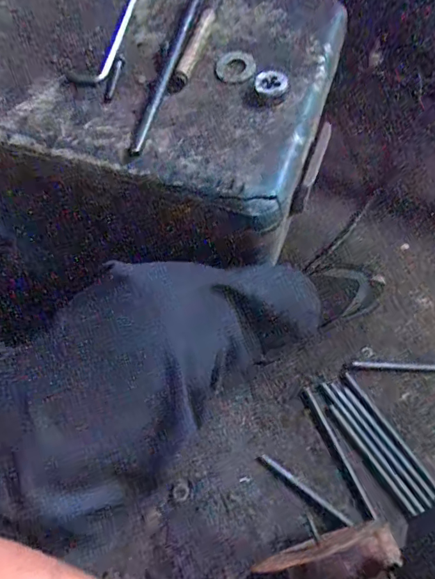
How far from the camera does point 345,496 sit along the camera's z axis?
2.172 feet

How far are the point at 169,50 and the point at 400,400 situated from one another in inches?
23.97

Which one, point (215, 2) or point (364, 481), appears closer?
point (215, 2)

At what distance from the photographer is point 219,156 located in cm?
42.8

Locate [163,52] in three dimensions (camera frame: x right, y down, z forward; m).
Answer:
(-0.059, -0.261, 0.487)

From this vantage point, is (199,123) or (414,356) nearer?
(199,123)

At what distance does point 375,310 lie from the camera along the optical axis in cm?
74.2

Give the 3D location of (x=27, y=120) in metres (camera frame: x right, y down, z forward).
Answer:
(-0.197, -0.176, 0.459)

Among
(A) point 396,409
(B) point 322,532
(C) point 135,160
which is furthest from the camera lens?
(A) point 396,409

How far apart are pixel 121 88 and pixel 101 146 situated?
0.073 m

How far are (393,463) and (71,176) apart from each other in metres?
0.624

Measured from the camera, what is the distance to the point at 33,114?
0.459m

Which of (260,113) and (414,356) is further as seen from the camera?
(414,356)

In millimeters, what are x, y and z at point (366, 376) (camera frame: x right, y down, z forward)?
(244, 142, 717)

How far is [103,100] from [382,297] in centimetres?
53.8

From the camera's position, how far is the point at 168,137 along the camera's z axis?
17.48 inches

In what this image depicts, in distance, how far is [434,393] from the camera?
28.35 inches

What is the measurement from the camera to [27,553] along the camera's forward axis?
285mm

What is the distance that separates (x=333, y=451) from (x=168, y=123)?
21.02 inches

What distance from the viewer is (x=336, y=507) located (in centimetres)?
65.7

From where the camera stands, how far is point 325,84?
47.7 cm

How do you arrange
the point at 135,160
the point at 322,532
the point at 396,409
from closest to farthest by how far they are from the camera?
1. the point at 135,160
2. the point at 322,532
3. the point at 396,409

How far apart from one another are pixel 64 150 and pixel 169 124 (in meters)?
0.108
